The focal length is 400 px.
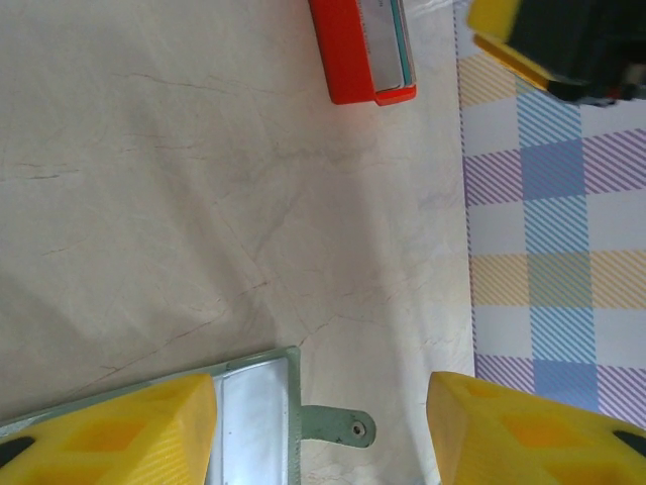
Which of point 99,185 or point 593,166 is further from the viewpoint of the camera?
point 593,166

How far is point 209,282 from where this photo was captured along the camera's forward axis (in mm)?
203

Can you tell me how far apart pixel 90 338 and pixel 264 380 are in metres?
0.098

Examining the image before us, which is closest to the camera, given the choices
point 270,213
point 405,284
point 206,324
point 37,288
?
point 37,288

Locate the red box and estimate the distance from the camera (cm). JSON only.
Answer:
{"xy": [354, 50], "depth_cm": 28.4}

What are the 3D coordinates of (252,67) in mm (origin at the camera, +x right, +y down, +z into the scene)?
(-39, -107, 239)

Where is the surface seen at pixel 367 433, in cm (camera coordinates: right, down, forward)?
(3.0, 11.2, 23.2)

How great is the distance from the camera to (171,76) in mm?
190

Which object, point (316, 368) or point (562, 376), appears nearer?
point (316, 368)

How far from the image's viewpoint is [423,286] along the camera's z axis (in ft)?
1.501

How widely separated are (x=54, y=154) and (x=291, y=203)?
5.60 inches

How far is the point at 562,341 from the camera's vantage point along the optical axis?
2.087ft

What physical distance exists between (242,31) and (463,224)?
1.572 ft

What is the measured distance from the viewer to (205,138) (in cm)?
20.6

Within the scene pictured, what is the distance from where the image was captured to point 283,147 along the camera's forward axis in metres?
0.259

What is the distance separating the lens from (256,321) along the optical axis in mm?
230

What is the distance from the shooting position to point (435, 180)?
1.683ft

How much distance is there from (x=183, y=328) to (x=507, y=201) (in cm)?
63.2
